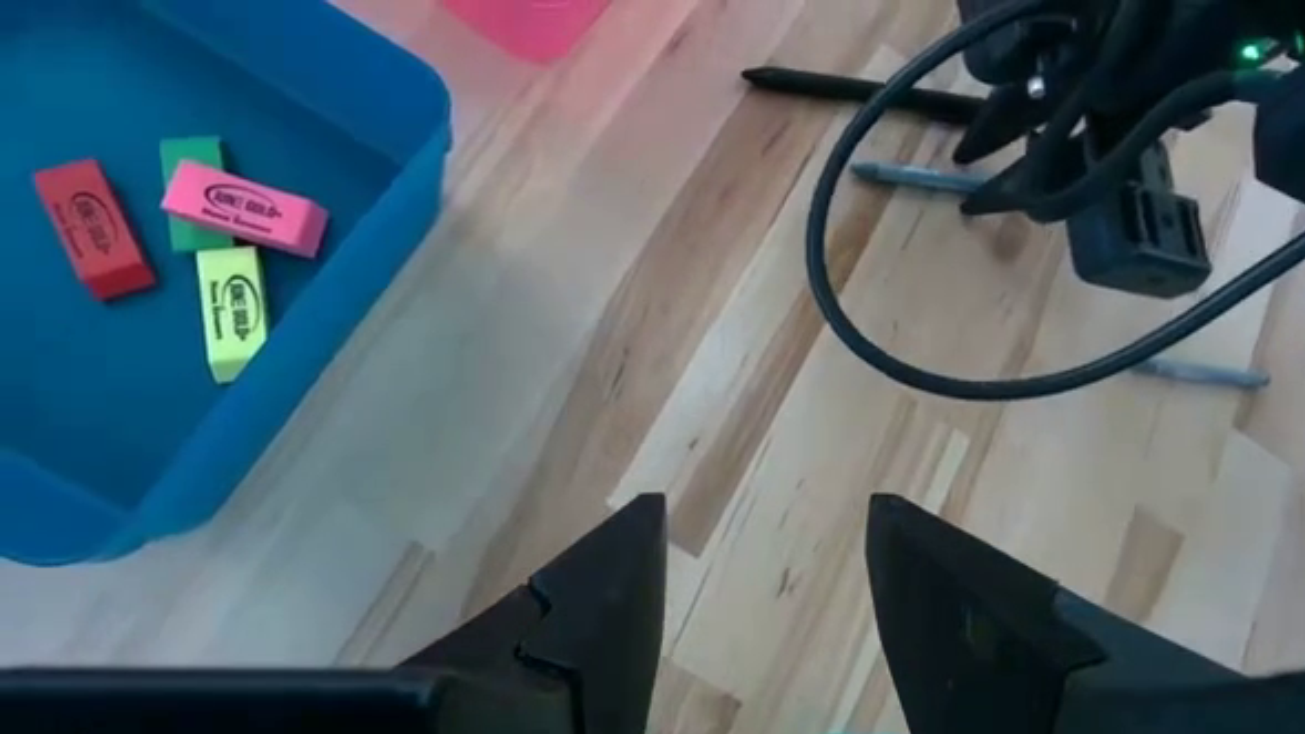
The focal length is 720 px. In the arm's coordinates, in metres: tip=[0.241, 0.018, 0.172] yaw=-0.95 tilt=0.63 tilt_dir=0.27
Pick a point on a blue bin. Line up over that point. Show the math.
Blue bin: at (136, 442)
Going straight down, the gripper lands at: (626, 563)
Gap right in the picture ≈ -0.176 m
Gap up in the picture ≈ 0.040 m
Picture right, in the arm's axes = (cos(yaw), sin(yaw)) = (cos(-0.95), sin(-0.95)) = (0.582, -0.813)
Picture up, in the arm's axes = (-sin(yaw), cos(yaw)) = (0.813, 0.582)
Move = gap right × picture right + gap up × picture up = -0.176 × (0.582, -0.813) + 0.040 × (0.813, 0.582) = (-0.070, 0.166) m
Goal = tip + move = (0.241, 0.018) + (-0.070, 0.166) = (0.171, 0.184) m
Distance to move = √((-0.070)² + 0.166²) = 0.180 m
Already lined up (within 0.02 m)? 0.180 ≥ 0.02, so no
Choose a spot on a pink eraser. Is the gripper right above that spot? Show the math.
Pink eraser: at (218, 200)
Going straight down, the gripper lands at: (626, 563)
Gap right in the picture ≈ -0.158 m
Gap up in the picture ≈ 0.129 m
Picture right, in the arm's axes = (cos(yaw), sin(yaw)) = (cos(-0.95), sin(-0.95)) = (0.582, -0.813)
Picture up, in the arm's axes = (-sin(yaw), cos(yaw)) = (0.813, 0.582)
Move = gap right × picture right + gap up × picture up = -0.158 × (0.582, -0.813) + 0.129 × (0.813, 0.582) = (0.013, 0.204) m
Goal = tip + move = (0.241, 0.018) + (0.013, 0.204) = (0.254, 0.222) m
Distance to move = √(0.013² + 0.204²) = 0.204 m
Lined up (within 0.02 m)? 0.204 ≥ 0.02, so no
